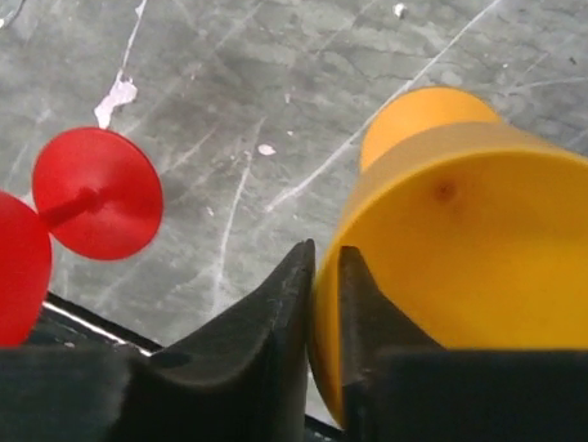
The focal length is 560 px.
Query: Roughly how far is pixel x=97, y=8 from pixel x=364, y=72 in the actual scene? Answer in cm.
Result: Estimated: 13.8cm.
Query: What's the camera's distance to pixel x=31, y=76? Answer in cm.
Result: I'd say 30.1cm.
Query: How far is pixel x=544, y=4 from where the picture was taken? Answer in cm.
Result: 23.9cm from the camera.
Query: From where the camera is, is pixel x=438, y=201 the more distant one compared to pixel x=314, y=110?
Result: no
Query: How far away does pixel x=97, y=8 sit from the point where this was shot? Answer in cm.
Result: Around 28.2cm.
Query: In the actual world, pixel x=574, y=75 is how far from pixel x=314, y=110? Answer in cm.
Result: Close to 12.5cm.
